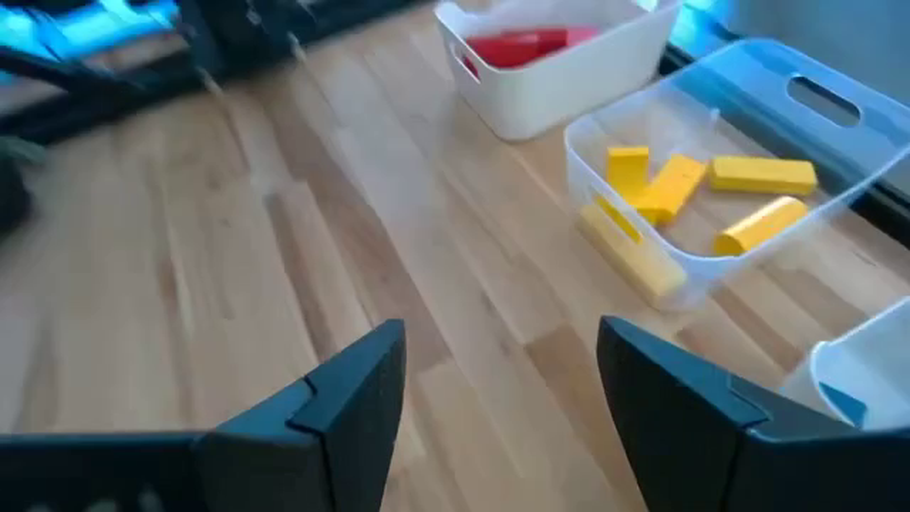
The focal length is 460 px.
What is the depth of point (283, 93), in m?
0.53
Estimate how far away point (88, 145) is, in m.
0.51
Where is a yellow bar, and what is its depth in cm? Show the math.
Location: (741, 172)
Opposite edges: (762, 192), (764, 158)
Apparent size = sqrt((764 - 762)^2 + (192 - 158)^2) = 34 px
Real size: about 2.8 cm
Depth = focal length * real size / apparent size = 460 * 2.8 / 34 = 37.9 cm
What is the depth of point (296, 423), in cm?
6.0
